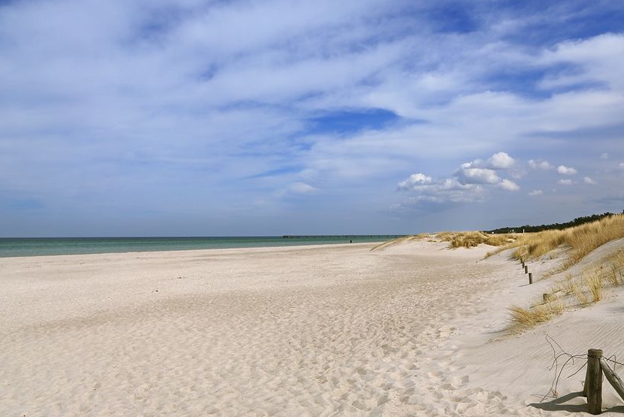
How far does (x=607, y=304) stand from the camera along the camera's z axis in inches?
280

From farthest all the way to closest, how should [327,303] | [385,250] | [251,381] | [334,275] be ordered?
[385,250]
[334,275]
[327,303]
[251,381]

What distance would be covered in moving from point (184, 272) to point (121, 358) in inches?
593

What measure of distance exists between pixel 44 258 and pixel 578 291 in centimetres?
3808

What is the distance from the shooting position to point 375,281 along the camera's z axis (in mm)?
17159

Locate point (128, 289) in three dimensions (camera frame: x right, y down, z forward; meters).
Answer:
(-7.33, 3.29, 16.81)

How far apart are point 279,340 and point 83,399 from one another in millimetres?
3743

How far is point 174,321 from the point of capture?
10.8 metres

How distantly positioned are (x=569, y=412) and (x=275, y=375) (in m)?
4.29

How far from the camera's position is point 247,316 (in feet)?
36.5

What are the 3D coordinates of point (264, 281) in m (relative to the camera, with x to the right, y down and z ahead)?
(-2.05, 3.26, 18.13)

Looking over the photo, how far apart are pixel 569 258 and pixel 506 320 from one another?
29.3 ft

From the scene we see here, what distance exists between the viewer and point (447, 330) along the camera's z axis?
8.39m

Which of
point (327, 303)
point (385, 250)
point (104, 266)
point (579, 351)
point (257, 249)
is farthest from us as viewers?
point (257, 249)

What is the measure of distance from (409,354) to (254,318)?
4950 millimetres

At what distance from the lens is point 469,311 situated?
389 inches

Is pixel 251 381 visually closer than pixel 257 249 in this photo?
Yes

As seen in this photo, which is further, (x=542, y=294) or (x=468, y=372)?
(x=542, y=294)

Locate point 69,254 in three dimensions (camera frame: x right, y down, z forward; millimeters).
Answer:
(-23503, 4533, 41119)

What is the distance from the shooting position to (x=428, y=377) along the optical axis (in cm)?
602

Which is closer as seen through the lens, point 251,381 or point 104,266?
point 251,381

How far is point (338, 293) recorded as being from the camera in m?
14.2

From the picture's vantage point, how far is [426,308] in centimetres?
1070
